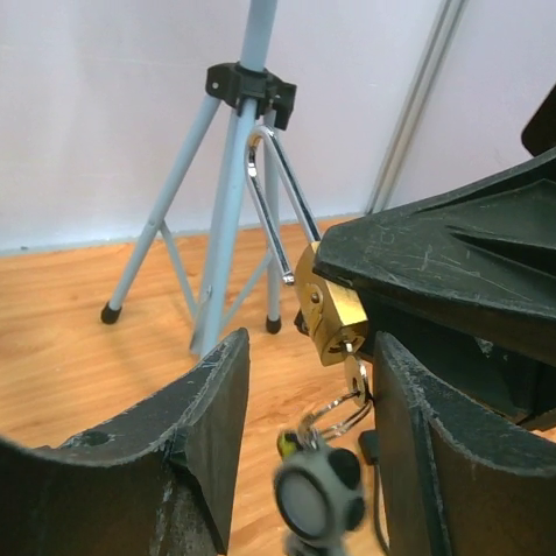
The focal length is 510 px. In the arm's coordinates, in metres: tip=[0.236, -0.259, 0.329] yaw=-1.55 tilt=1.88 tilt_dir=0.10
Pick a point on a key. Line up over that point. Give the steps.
Key: at (357, 375)
Where the gripper would land: (312, 343)
Error right in the picture ≈ 0.012 m
Error up in the picture ≈ -0.017 m
Picture right, in the arm's axes = (cos(yaw), sin(yaw)) = (cos(-1.55), sin(-1.55)) = (0.021, -1.000)
Picture up, in the arm's axes = (-sin(yaw), cos(yaw)) = (1.000, 0.021)
Move = error right × picture right + error up × picture up = 0.012 × (0.021, -1.000) + (-0.017) × (1.000, 0.021) = (-0.017, -0.012) m
Target = tip + move = (0.236, -0.259) + (-0.017, -0.012) = (0.219, -0.271) m
Length of the move = √((-0.017)² + (-0.012)²) = 0.021 m
Already lined up (within 0.02 m)? 0.021 ≥ 0.02, so no
